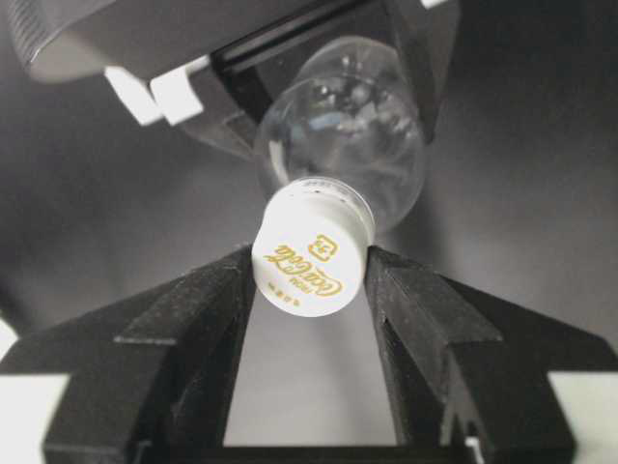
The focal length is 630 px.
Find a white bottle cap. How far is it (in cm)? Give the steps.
Location: (316, 232)
Edge pixels: (295, 314), (329, 178)
Span in the image = √((329 − 295)² + (314 − 178)²) = 140 px
Real span ≈ 3.9 cm
Depth = focal length × real span ÷ span in the image = 630 × 3.9 ÷ 140 = 17.6 cm
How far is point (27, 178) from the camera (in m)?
0.39
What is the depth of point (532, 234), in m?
0.35
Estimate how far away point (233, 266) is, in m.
0.14
